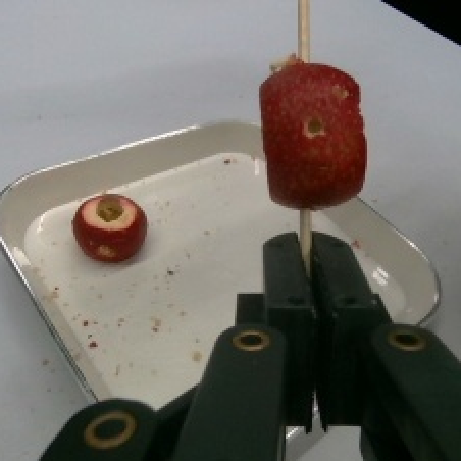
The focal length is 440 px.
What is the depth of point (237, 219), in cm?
21.7
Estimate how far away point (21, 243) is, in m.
0.18
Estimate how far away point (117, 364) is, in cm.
15.6
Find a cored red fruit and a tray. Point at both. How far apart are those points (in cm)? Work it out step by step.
Cored red fruit: pixel (111, 223), depth ≈ 17.7 cm
Tray: pixel (137, 313), depth ≈ 17.1 cm
Gap across the image ≈ 3.7 cm
Depth gap = 17.7 - 17.1 = 0.6 cm
Total distance = sqrt(gap across the image^2 + depth gap^2) = sqrt(3.7^2 + 0.6^2) = 3.7 cm
